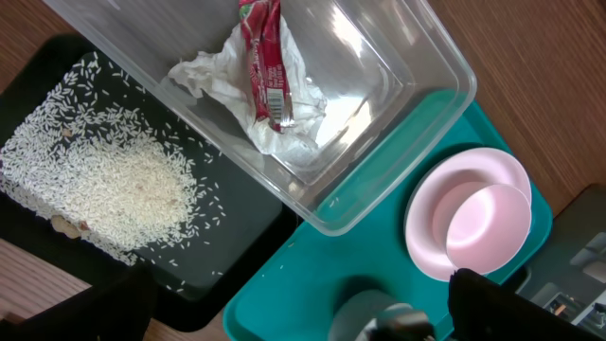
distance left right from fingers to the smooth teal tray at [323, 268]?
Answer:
24 mm to the right
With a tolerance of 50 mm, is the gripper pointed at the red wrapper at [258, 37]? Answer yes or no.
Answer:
no
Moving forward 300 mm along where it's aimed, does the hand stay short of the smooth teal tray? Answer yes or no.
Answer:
no
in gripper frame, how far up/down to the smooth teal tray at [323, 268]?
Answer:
212 mm down
